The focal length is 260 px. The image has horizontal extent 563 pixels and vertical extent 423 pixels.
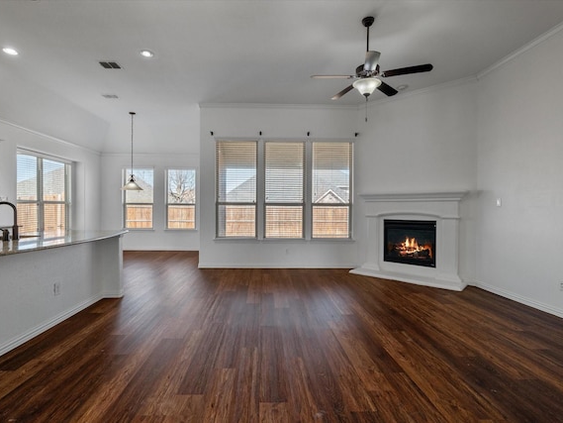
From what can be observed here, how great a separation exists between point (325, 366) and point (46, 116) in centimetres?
657

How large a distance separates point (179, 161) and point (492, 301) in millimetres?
7577

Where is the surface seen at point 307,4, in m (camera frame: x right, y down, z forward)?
(0.26, -2.11, 2.72)

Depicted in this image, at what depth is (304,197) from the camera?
5.52m

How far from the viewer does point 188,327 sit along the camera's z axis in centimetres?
274

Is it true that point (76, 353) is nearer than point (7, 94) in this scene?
Yes

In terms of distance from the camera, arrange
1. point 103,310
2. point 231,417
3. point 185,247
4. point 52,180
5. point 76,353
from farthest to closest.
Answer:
point 185,247
point 52,180
point 103,310
point 76,353
point 231,417

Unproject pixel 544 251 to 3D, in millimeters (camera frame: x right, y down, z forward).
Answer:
(3241, 489, 3415)

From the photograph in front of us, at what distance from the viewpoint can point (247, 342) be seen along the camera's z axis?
2.48 meters

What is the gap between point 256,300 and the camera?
11.7 ft

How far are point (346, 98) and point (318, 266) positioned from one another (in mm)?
3350

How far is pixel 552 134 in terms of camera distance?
3.33m

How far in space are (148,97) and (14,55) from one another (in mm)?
1845

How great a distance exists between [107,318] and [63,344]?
567 mm

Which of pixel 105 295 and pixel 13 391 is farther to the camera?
pixel 105 295

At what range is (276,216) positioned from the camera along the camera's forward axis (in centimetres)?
550

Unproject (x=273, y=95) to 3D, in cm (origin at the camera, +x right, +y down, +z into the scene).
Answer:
(-16, -215, 492)

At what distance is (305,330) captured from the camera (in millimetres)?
2742

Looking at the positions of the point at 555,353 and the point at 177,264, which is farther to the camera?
the point at 177,264

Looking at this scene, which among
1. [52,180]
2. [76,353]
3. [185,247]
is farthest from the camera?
[185,247]

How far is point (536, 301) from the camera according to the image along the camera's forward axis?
137 inches

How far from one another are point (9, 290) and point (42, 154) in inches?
185

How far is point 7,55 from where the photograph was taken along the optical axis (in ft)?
11.5
